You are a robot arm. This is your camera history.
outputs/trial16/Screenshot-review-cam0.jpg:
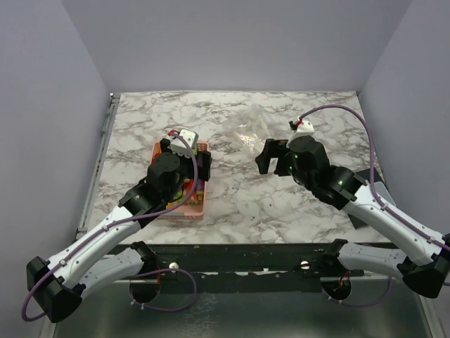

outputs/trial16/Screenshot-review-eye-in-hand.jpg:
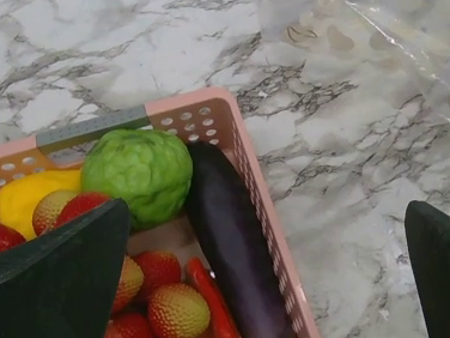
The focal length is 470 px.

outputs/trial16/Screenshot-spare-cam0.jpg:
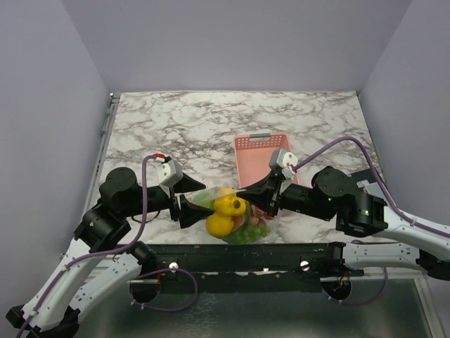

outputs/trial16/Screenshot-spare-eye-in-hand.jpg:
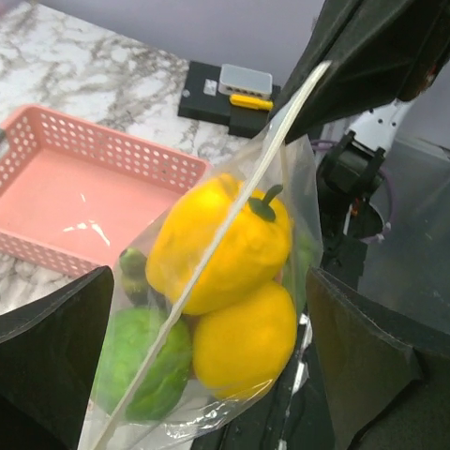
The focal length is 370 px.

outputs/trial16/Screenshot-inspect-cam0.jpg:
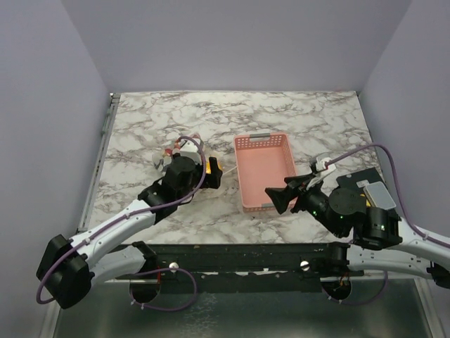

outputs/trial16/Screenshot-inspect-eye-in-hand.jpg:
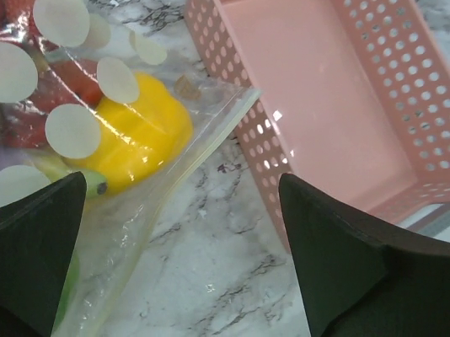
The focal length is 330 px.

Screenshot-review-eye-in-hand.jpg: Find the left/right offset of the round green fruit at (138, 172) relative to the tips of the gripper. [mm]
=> left 89
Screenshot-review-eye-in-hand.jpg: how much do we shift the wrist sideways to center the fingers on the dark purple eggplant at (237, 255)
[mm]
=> left 29
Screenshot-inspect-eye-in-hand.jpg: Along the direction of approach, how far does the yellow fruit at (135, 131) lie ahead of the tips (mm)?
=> 44
